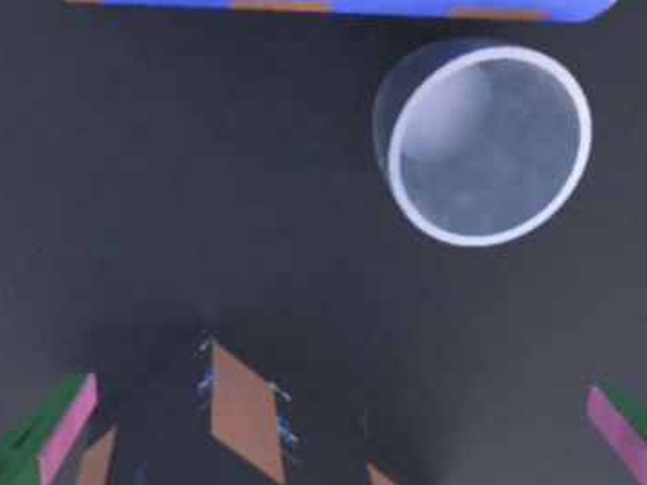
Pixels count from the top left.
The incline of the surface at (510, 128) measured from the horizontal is 77°.
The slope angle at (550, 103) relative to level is 86°.
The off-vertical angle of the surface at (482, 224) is 1°.
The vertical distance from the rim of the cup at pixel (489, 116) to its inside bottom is 43 millimeters.
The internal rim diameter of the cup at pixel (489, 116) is 46 millimeters.
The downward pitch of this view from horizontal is 63°.
